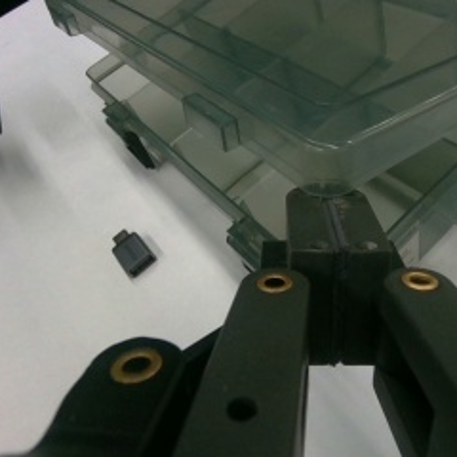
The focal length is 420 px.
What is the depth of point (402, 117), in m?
0.095
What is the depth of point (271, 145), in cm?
10.0
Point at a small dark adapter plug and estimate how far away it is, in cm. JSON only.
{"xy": [134, 256], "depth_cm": 18.9}
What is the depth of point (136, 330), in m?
0.176
